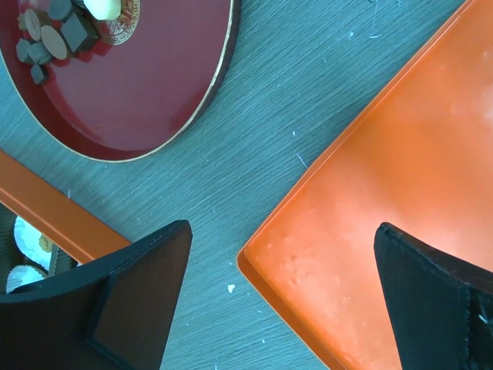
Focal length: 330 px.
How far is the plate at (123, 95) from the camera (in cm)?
32.1
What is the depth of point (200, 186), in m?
0.329
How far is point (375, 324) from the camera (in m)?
0.288
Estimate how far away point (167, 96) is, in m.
0.319
